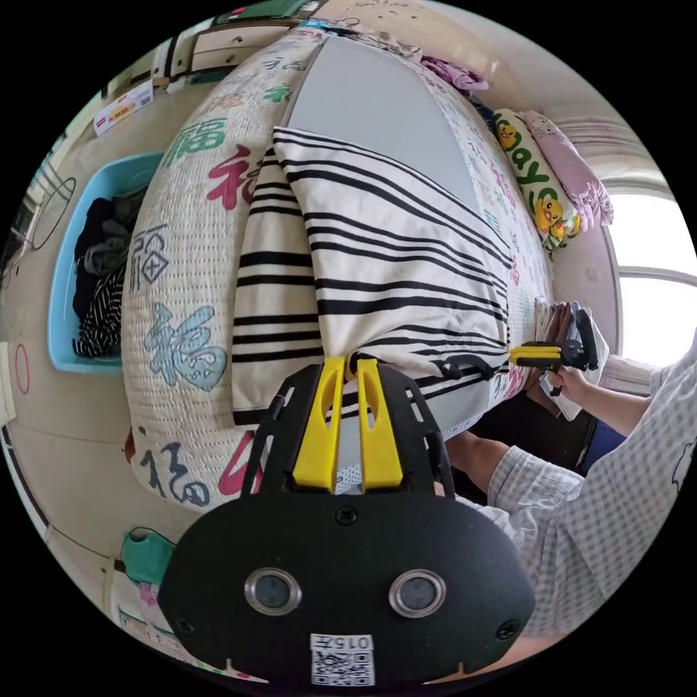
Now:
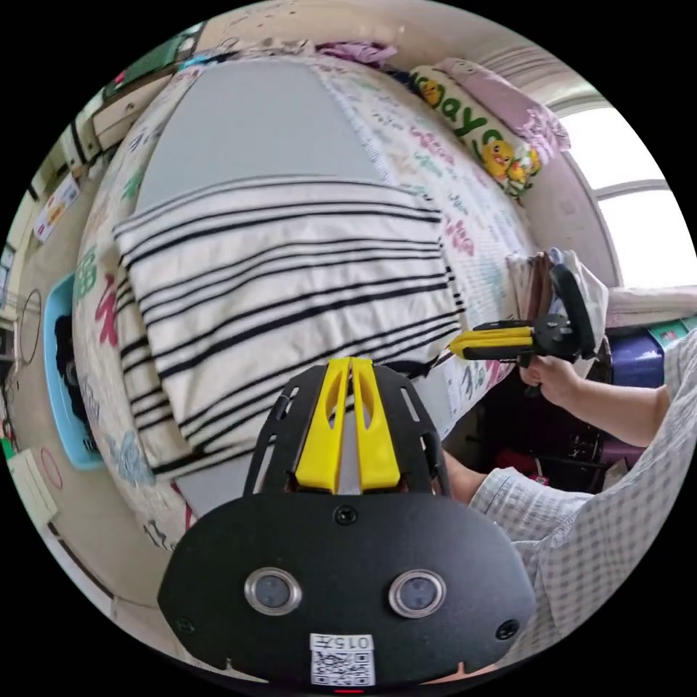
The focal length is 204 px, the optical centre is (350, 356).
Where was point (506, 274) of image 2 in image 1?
[532, 311]
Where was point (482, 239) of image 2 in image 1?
[524, 276]
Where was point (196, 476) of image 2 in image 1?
hidden
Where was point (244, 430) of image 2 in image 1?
hidden
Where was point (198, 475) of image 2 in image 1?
hidden
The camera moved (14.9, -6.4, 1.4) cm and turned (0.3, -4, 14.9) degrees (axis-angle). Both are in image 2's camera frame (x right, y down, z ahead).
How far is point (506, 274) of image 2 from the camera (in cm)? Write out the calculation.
Match in image 1: (532, 311)
Lens distortion: too large to triangulate
Depth ≈ 44.6 cm
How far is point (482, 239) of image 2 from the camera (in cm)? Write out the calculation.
Match in image 1: (524, 276)
Lens distortion: too large to triangulate
Depth ≈ 40.1 cm
